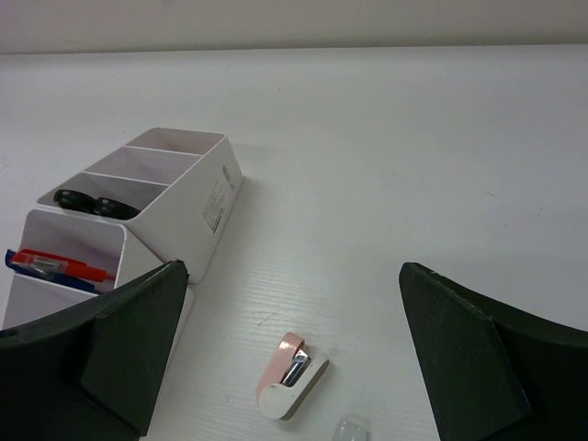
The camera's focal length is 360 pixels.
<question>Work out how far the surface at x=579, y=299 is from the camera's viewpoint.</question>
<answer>The camera is 0.304 m from the surface at x=579, y=299.</answer>
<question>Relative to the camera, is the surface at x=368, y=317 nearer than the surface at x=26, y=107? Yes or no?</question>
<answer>Yes</answer>
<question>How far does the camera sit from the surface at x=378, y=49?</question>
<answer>Roughly 0.508 m from the viewpoint.</answer>
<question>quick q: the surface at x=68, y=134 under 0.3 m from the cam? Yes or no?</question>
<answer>No</answer>
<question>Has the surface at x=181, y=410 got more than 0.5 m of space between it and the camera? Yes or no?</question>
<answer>No</answer>
